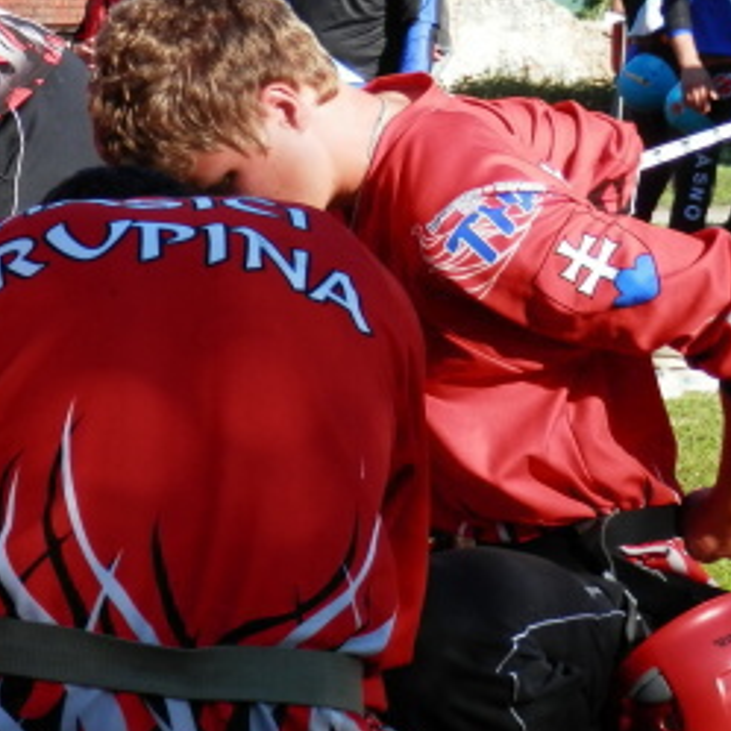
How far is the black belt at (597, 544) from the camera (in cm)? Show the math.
Edges: (515, 545), (681, 531)
Actual size ≈ 18.0 cm
Apparent size = sqrt((681 - 515)^2 + (545 - 531)^2) = 167 px
Focal length ≈ 4170 px
Distance from the camera = focal length * actual size / apparent size = 4170 * 18.0 / 167 = 449.5 cm
